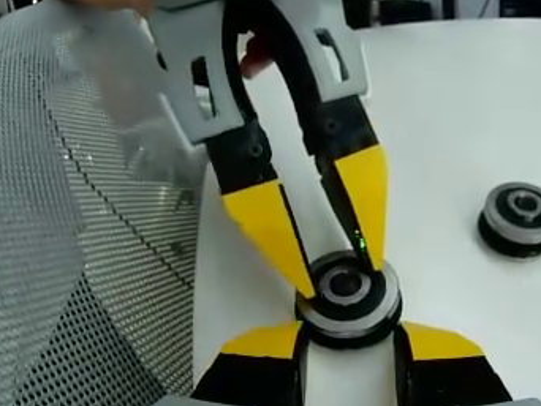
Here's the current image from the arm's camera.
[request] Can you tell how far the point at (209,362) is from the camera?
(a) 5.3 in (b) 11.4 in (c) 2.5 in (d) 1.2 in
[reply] a
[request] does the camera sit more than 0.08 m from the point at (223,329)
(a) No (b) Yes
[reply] b
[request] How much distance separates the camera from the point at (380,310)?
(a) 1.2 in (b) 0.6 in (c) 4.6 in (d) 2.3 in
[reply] c
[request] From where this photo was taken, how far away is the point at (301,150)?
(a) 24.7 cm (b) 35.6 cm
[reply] a
